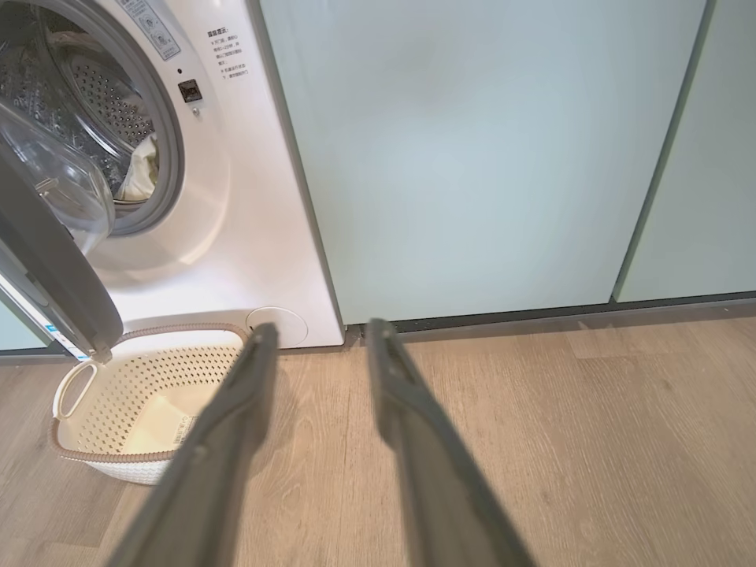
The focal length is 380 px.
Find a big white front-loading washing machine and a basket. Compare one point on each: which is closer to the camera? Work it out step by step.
Big white front-loading washing machine: at (208, 258), depth ≈ 58.0 cm
Basket: at (120, 431), depth ≈ 65.4 cm
Depths: 58.0 < 65.4
Closer to the camera: big white front-loading washing machine
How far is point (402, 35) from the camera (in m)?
0.37
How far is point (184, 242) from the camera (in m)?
0.58
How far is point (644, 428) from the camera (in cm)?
49.7
